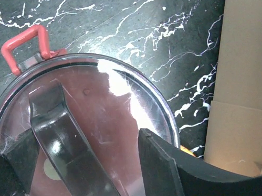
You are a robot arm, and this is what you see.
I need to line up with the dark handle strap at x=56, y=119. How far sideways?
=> Just about 1.7cm to the left.
